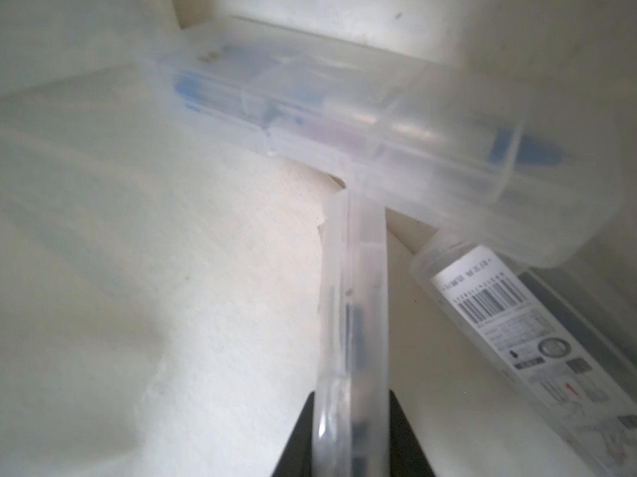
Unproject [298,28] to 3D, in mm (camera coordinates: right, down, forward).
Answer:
(-7, -71, 101)

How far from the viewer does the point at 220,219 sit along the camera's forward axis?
10.4cm

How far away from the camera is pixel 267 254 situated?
104 millimetres

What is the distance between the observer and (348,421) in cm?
7.3

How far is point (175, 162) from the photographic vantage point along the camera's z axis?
10.3cm

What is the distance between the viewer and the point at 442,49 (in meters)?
0.087

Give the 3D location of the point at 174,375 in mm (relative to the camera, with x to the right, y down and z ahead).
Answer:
(-50, 45, 98)

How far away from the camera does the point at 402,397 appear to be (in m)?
0.120

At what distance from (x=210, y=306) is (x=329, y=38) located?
0.328 ft

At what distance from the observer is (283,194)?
10.4 centimetres

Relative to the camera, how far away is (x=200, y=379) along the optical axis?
0.325 feet

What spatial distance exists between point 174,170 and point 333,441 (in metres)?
0.098

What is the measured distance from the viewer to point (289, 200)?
4.08 inches

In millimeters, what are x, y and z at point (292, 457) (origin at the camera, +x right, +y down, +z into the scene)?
(-6, 50, 64)
